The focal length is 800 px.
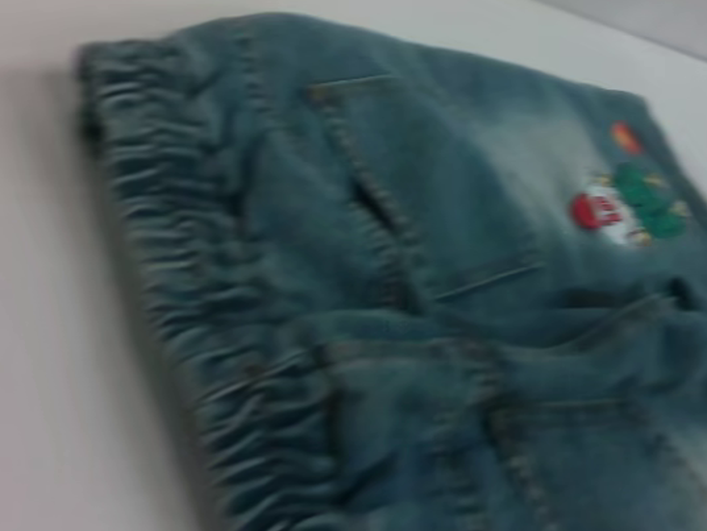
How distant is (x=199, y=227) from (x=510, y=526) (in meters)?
0.165

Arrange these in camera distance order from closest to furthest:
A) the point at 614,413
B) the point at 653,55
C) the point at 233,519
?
the point at 233,519
the point at 614,413
the point at 653,55

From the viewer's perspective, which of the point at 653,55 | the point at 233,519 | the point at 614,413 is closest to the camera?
the point at 233,519

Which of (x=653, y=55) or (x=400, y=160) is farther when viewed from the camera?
(x=653, y=55)

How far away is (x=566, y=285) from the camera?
0.436 m

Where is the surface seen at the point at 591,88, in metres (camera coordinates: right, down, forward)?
(0.173, -0.128, 0.592)

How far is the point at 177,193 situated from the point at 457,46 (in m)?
0.285

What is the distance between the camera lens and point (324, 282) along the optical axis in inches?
12.33

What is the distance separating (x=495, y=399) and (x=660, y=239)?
26.5 cm

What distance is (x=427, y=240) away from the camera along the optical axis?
1.236 feet

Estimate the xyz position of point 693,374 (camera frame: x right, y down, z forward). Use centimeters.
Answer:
(17.2, 5.6, 41.4)

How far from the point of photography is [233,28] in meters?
0.364

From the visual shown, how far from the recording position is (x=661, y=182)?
589mm

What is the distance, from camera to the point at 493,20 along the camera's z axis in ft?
1.906

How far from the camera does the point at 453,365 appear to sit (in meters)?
0.307

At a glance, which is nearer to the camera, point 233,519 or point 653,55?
point 233,519

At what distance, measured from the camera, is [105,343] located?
10.60 inches

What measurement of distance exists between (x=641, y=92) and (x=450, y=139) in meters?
0.336

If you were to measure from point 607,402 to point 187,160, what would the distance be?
21.7 centimetres

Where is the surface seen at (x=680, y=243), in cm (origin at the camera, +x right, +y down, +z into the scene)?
(22.1, -1.5, 55.3)

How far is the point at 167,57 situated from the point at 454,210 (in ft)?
0.521

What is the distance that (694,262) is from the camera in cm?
54.8

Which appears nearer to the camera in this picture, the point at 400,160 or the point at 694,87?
the point at 400,160
